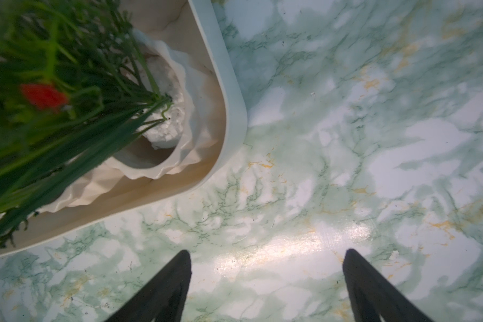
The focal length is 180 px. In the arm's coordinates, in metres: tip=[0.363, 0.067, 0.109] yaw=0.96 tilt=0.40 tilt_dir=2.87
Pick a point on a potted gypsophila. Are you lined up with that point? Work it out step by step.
Potted gypsophila: at (79, 97)
Where the gripper would land: (276, 200)
Error right in the picture ≈ -0.069 m
Error up in the picture ≈ 0.074 m
Picture right, in the arm's axes = (cos(yaw), sin(yaw)) = (cos(0.96), sin(0.96)) = (0.574, 0.819)
Picture up, in the arm's axes = (-sin(yaw), cos(yaw)) = (-0.819, 0.574)
Move = error right × picture right + error up × picture up = -0.069 × (0.574, 0.819) + 0.074 × (-0.819, 0.574) = (-0.100, -0.014) m
Goal = tip + move = (0.363, 0.067) + (-0.100, -0.014) = (0.263, 0.053) m
Distance to move = √((-0.100)² + (-0.014)²) = 0.101 m
Lined up (within 0.02 m)? 0.101 ≥ 0.02, so no
